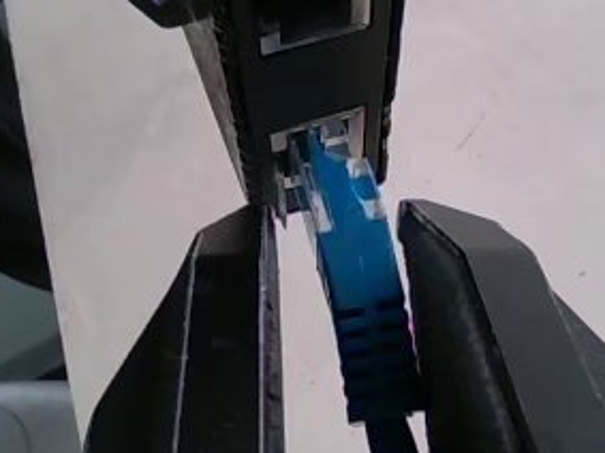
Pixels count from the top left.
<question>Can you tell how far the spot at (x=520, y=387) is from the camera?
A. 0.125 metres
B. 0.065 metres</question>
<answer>B.</answer>
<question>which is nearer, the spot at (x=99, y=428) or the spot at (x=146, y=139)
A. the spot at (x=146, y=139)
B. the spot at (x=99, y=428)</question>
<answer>B.</answer>
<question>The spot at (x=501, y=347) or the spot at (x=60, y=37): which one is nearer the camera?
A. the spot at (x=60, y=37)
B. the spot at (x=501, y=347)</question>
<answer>B.</answer>
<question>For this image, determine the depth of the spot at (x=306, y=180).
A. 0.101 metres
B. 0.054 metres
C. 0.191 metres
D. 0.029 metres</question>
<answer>A.</answer>
